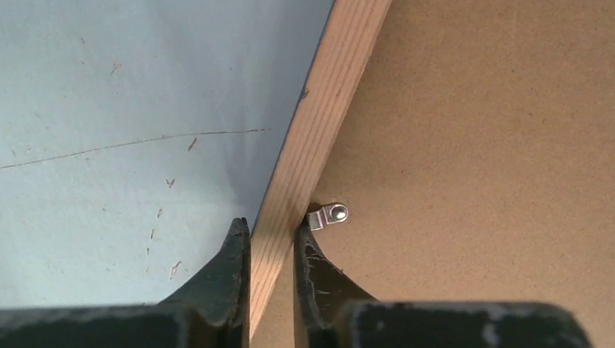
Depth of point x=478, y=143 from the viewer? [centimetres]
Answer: 14.5 centimetres
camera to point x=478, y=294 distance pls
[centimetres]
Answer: 17.0 centimetres
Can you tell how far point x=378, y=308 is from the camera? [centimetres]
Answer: 3.4 centimetres
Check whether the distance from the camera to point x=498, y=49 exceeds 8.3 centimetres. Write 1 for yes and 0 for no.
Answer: 1
